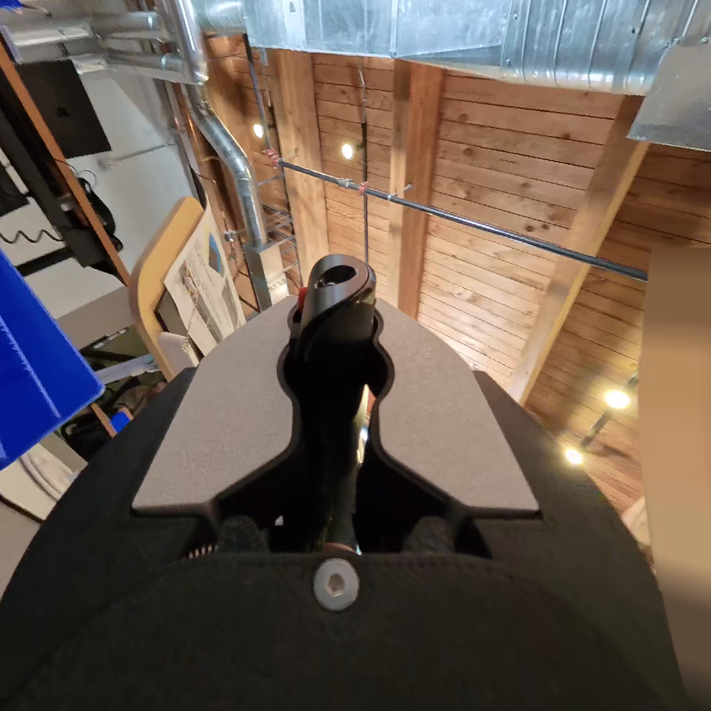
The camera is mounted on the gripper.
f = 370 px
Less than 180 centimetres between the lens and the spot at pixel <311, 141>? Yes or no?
no
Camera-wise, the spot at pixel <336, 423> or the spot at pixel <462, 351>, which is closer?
the spot at pixel <336, 423>
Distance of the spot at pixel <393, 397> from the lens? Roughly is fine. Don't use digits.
nine centimetres
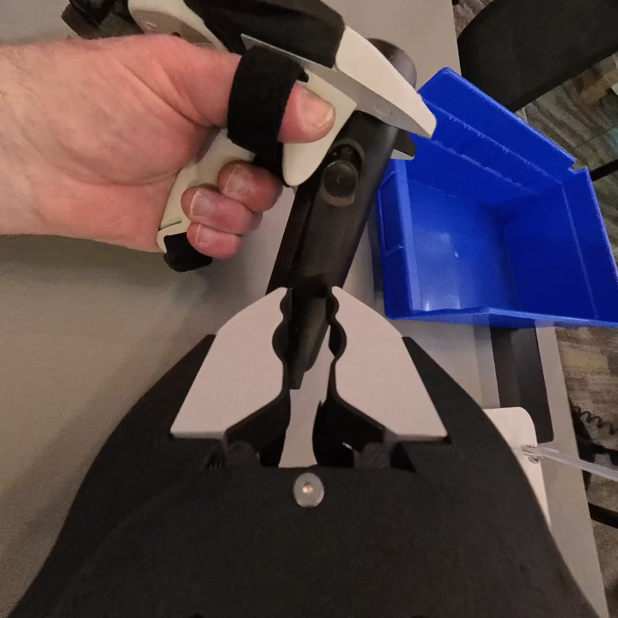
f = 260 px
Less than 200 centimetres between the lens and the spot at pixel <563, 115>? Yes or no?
no
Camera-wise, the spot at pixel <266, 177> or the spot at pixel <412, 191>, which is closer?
the spot at pixel <266, 177>
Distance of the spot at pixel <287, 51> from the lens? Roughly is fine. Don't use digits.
ten centimetres
